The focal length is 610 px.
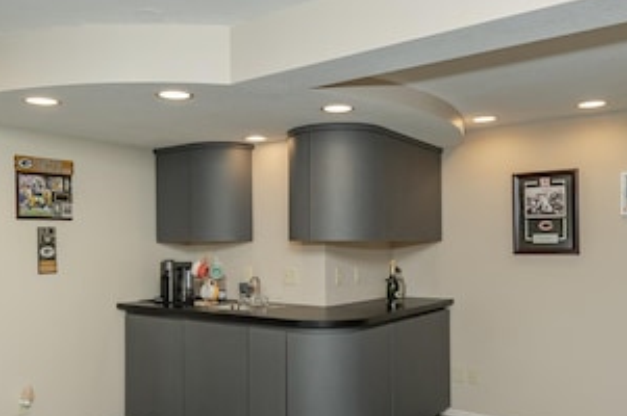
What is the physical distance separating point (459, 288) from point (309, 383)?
165cm

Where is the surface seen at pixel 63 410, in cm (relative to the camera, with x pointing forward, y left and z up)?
(400, 171, -139)

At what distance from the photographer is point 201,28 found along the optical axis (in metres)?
2.78

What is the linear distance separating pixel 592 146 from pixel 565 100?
0.62m

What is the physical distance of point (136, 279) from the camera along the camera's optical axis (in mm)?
4577

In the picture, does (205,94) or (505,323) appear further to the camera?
(505,323)

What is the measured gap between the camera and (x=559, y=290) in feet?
13.9

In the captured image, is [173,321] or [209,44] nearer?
[209,44]

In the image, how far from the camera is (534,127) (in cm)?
439

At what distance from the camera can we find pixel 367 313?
12.8ft

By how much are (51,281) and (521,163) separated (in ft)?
11.1

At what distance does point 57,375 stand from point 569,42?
142 inches

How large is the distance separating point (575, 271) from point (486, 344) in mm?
826

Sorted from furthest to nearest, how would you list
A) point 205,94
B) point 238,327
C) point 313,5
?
point 238,327 > point 205,94 > point 313,5

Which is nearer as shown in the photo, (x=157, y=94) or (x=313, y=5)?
(x=313, y=5)

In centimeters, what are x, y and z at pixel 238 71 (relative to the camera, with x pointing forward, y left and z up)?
(277, 35, 61)

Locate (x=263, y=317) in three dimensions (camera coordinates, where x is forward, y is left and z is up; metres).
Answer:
(3.72, 0.32, -0.68)

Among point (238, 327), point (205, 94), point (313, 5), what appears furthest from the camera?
point (238, 327)

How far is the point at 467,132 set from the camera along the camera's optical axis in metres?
4.67

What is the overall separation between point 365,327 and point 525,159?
1765 mm

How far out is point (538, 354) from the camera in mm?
4288

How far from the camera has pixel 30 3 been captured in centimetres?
253

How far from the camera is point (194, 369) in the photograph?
4021mm
